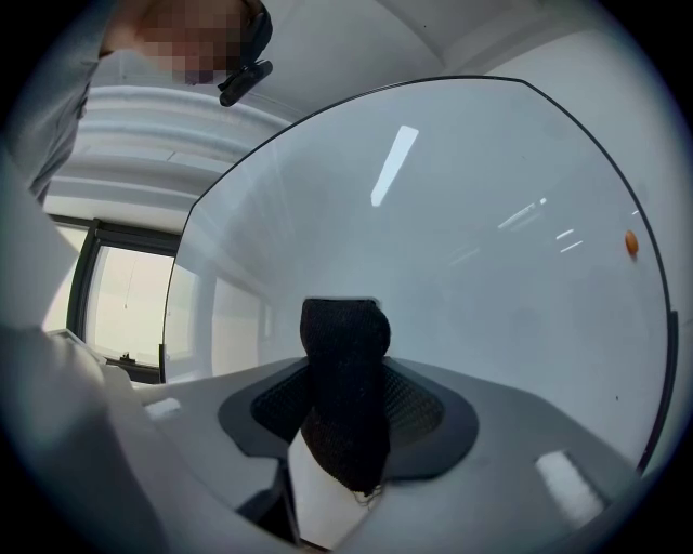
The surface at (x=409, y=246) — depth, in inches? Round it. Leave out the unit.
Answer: 6
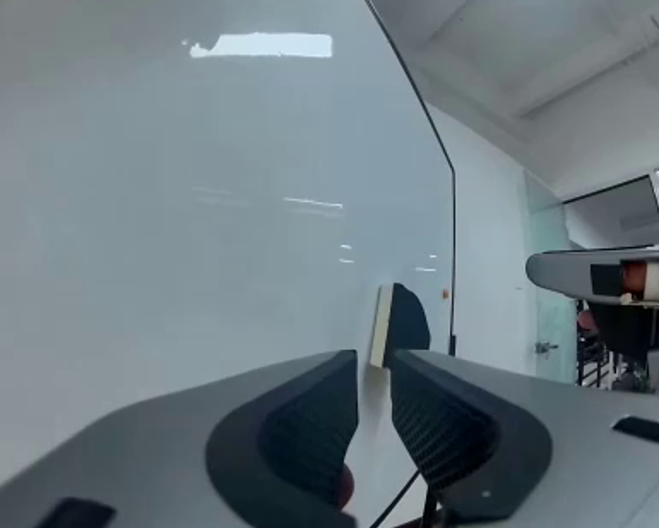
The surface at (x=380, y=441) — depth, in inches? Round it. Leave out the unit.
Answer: 15
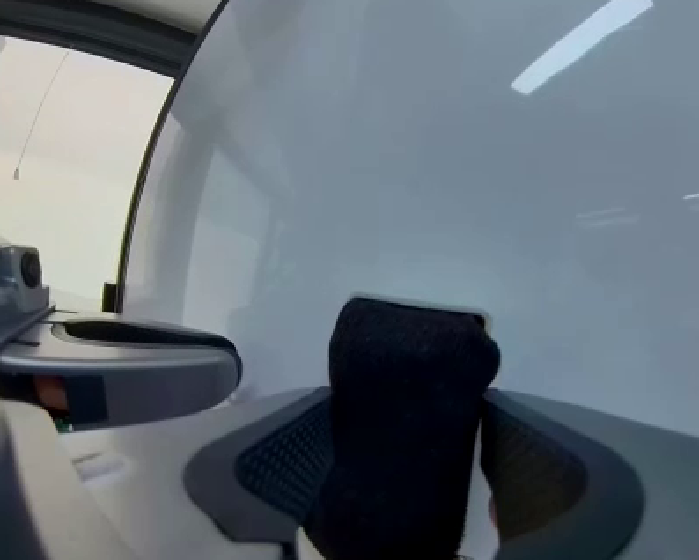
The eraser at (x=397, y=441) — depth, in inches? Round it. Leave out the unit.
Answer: 3
